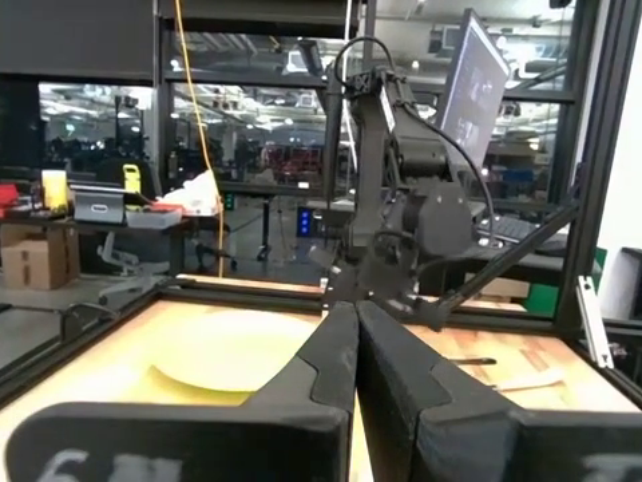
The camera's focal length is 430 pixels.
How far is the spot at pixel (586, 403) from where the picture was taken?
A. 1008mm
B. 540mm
B
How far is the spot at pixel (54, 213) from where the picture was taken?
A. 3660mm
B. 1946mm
B
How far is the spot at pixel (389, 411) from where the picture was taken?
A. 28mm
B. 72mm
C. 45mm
B
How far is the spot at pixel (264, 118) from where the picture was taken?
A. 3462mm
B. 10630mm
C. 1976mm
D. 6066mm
A
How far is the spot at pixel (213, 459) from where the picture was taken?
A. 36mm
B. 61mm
A
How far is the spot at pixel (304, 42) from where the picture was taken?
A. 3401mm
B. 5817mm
A
